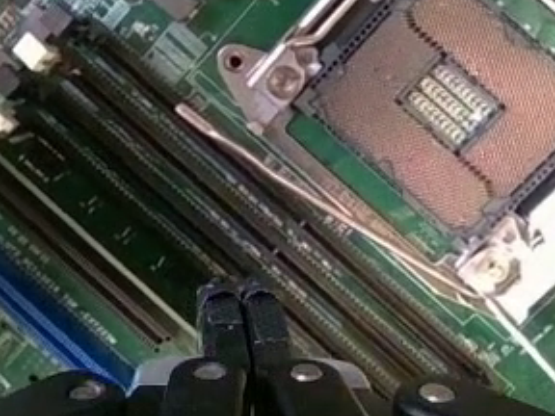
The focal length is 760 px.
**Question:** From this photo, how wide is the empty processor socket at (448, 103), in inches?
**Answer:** About 2.4 inches

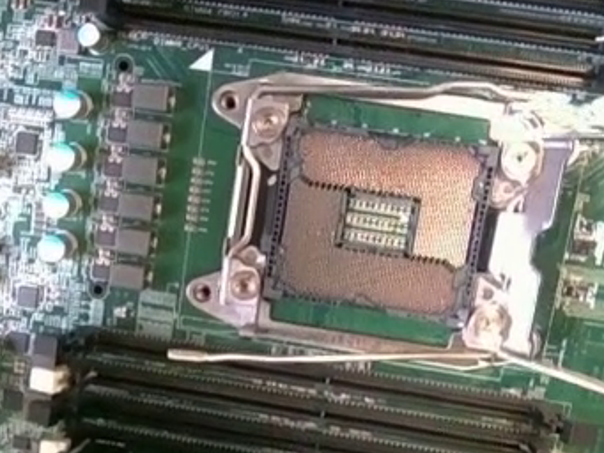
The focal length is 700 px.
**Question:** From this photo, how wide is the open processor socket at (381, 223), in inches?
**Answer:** About 3.3 inches

